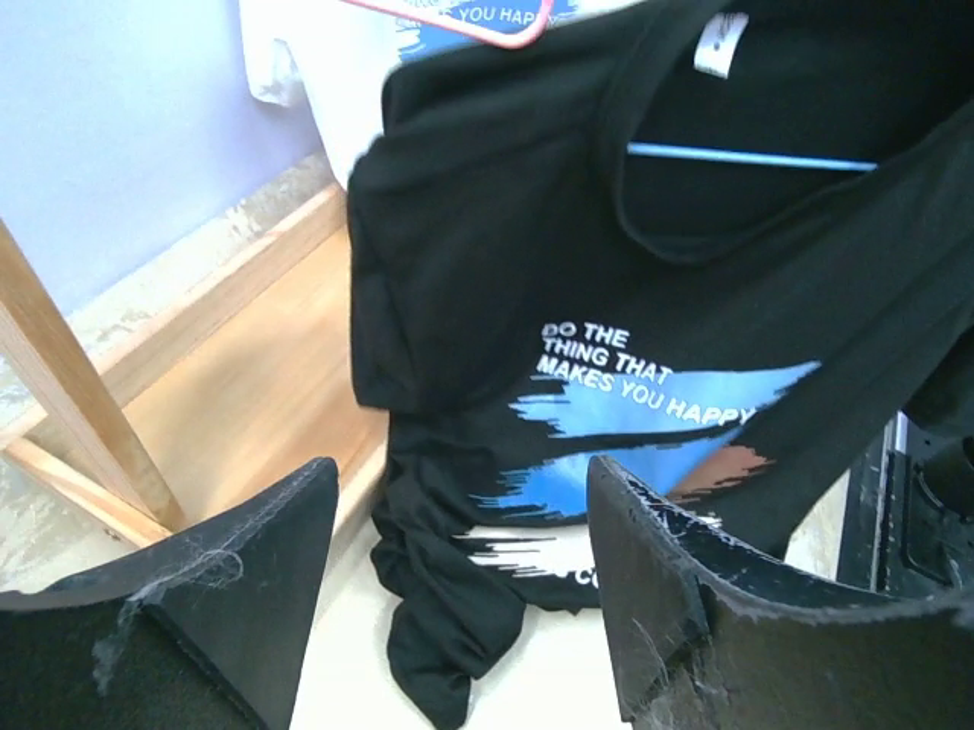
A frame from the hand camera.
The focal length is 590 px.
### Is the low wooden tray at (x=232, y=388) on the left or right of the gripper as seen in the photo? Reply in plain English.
Compared with the jaws, the low wooden tray is off to the left.

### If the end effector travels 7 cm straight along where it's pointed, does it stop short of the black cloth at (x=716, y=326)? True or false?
true

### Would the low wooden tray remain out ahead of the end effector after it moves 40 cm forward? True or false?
false

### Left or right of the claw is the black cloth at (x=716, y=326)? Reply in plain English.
For alignment with the black cloth at (x=716, y=326), the direction of travel is right.

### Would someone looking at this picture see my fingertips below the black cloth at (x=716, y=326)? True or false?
True.

